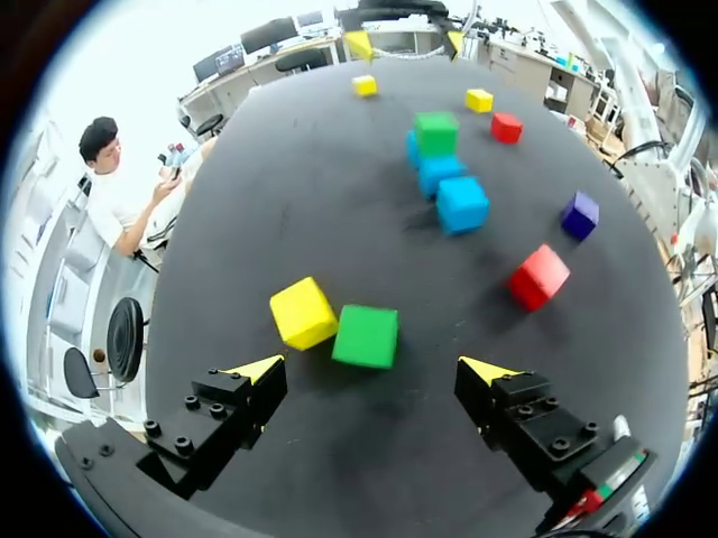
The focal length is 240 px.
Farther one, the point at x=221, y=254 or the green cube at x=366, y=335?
the point at x=221, y=254

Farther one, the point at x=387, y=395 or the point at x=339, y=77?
the point at x=339, y=77

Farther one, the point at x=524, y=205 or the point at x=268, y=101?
the point at x=268, y=101

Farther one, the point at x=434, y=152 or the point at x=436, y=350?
the point at x=434, y=152

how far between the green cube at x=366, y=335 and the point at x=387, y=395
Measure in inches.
around 1.8 inches

